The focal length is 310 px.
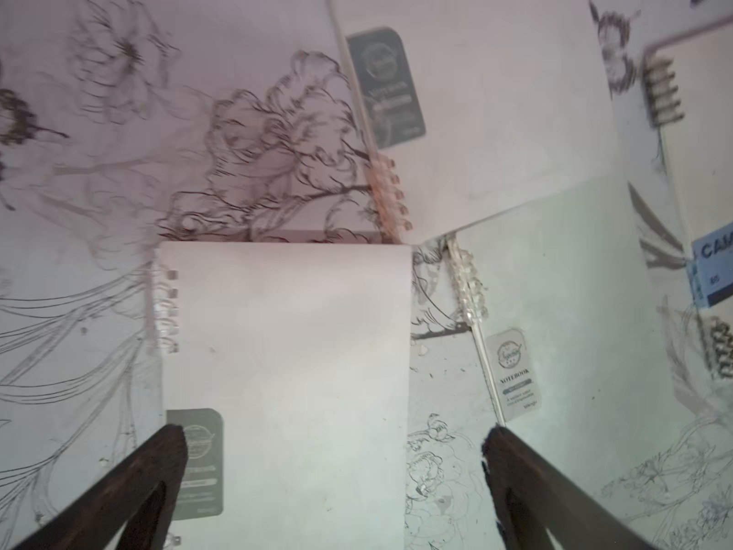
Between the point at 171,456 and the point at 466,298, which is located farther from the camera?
the point at 466,298

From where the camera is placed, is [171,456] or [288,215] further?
[288,215]

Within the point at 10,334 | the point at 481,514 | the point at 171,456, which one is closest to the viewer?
the point at 171,456

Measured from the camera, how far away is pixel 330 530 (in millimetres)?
200

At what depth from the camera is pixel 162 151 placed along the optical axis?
0.538 ft

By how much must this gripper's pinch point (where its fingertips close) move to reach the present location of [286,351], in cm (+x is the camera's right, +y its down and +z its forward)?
(-4.1, -0.5, 9.1)

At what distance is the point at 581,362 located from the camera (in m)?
0.252

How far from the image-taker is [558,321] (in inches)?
9.53

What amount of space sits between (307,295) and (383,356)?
2.46 inches

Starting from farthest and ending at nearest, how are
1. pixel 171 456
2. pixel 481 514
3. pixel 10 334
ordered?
pixel 481 514 > pixel 10 334 > pixel 171 456

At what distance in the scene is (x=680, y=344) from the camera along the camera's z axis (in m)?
0.286

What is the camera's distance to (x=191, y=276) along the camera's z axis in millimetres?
171

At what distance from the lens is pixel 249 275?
18.0 centimetres

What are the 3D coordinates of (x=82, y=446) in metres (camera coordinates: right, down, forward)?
(-0.158, 0.090, 0.158)

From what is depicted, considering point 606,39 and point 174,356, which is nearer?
point 174,356

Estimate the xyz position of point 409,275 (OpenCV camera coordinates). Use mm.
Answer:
(27, 0, 206)

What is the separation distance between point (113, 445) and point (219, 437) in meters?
0.057

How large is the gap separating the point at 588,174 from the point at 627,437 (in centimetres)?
20.1

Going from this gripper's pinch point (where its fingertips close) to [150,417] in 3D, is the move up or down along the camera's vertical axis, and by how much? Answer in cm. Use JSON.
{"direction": "down", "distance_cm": 2.8}

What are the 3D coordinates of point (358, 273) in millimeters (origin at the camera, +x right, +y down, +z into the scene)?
(-6, -1, 198)

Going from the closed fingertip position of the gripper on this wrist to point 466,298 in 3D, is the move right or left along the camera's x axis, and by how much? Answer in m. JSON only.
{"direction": "right", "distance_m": 0.076}

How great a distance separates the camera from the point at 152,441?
0.080 meters

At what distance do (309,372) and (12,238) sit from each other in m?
0.174

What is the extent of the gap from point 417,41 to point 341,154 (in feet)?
0.275

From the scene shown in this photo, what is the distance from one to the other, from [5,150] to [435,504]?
1.076 ft

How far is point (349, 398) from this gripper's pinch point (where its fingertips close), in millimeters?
107

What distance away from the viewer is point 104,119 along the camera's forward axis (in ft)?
0.507
